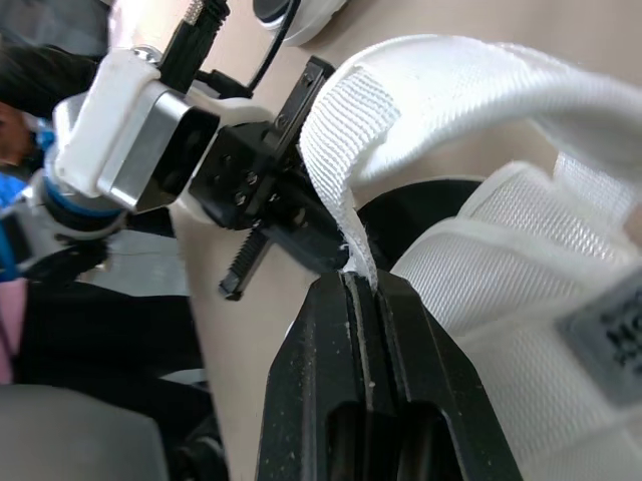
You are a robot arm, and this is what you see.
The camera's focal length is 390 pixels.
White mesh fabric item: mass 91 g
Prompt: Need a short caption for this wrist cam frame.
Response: Gripper pinching a white strap

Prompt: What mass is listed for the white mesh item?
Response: 91 g

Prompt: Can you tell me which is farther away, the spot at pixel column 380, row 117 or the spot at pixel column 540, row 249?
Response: spot at pixel column 540, row 249

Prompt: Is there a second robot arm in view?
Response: Yes, there's one on the left side.

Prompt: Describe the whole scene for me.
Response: A black gripper in the foreground holds a white strap next to white mesh fabric on a beige tabletop. Another robot arm with a black and silver end effector is on the left. Part of a person with dark hair is blurred at the left edge.

